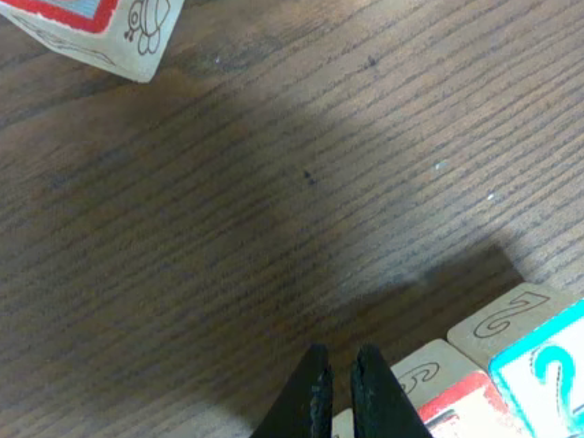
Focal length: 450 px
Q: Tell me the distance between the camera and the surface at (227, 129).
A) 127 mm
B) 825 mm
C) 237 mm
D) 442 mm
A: A)
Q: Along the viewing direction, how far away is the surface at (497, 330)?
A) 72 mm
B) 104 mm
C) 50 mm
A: B)
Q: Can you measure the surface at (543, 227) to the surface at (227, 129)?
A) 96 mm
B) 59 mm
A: A)
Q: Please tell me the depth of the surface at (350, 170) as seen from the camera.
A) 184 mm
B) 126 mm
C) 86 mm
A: B)
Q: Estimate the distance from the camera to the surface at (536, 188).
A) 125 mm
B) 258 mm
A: A)
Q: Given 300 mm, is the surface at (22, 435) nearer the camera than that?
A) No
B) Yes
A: B)
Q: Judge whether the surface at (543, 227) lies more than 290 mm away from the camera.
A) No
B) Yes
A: A)
